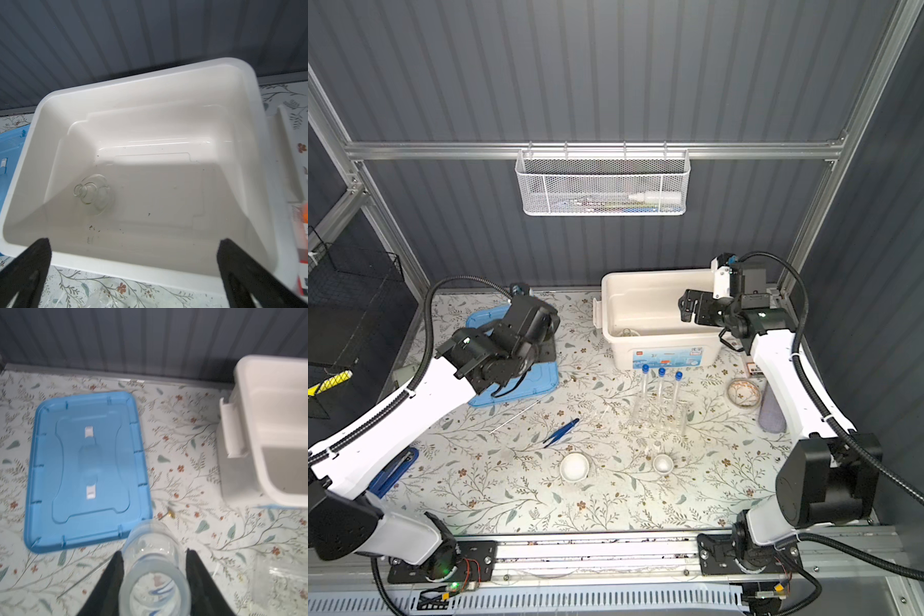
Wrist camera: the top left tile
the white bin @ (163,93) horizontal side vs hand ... Right.
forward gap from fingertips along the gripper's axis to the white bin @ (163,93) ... 0.216 m.
